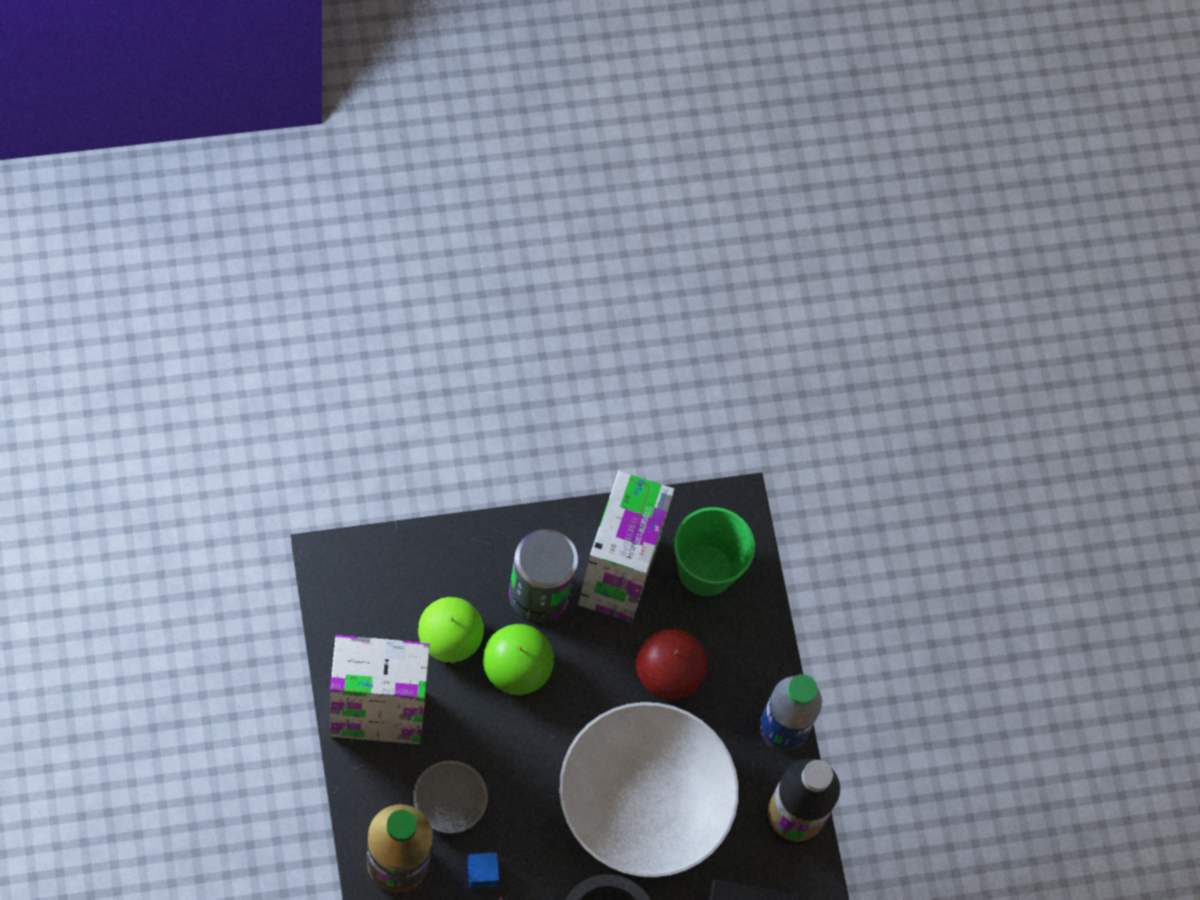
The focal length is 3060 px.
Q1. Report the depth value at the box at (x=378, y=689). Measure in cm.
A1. 310

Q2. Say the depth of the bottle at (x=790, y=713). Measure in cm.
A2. 319

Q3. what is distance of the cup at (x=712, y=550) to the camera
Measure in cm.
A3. 336

